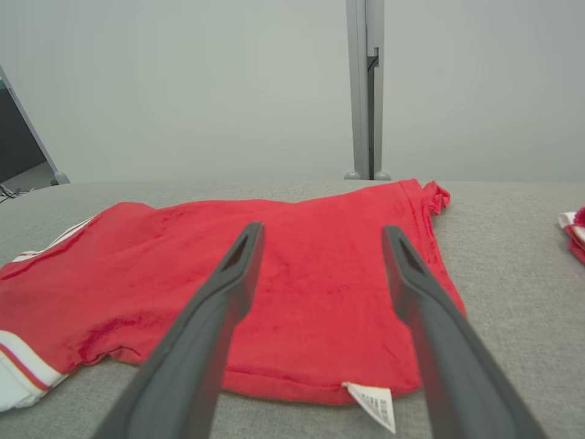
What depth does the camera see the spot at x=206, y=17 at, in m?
0.61m

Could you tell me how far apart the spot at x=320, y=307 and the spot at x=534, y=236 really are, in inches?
8in

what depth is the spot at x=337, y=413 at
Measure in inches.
6in

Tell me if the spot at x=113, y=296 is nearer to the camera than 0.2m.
no

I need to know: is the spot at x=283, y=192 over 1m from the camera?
no

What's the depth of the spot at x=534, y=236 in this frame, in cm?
24cm

